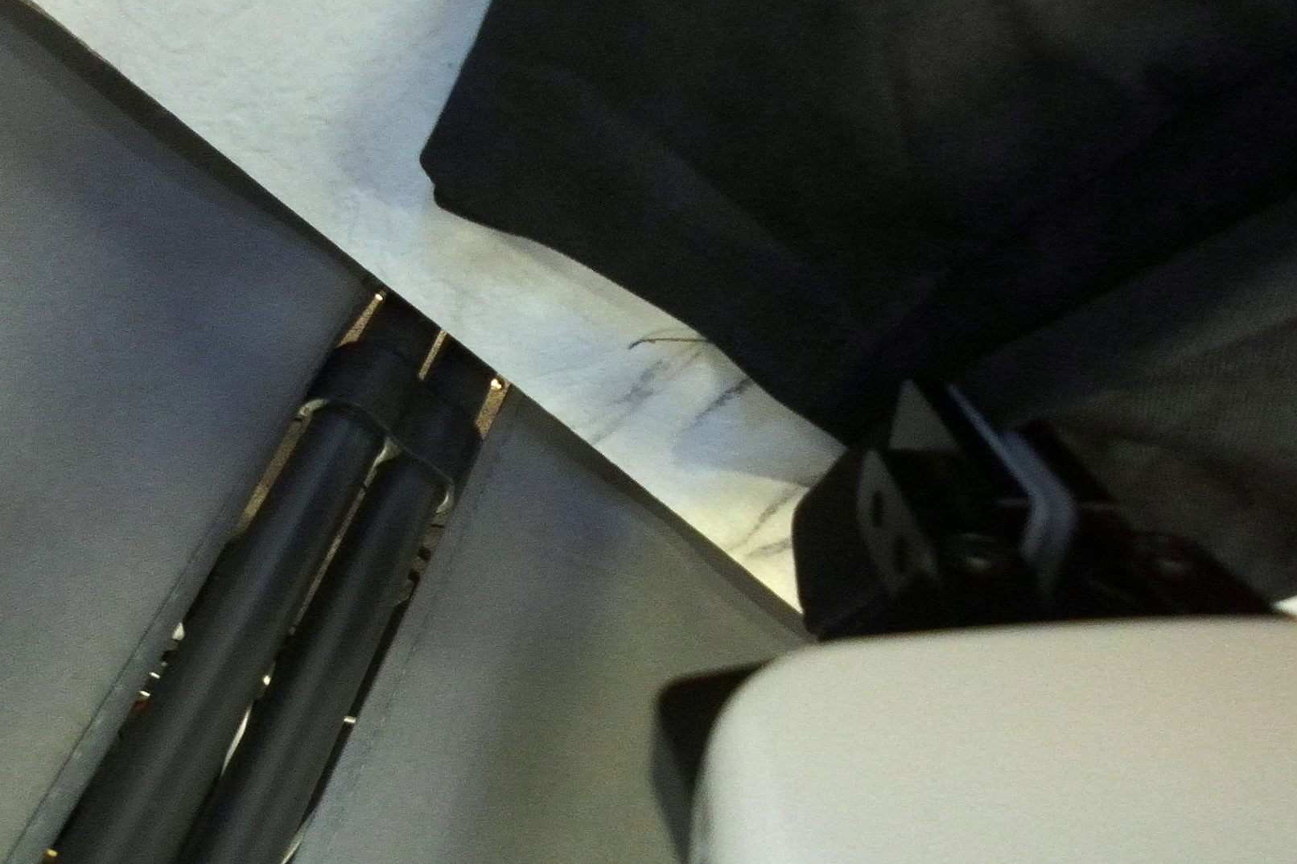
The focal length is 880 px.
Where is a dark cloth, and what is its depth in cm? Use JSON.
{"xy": [874, 174], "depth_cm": 16.0}
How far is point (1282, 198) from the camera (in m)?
0.132
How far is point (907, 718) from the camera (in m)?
0.074
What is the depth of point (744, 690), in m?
0.080
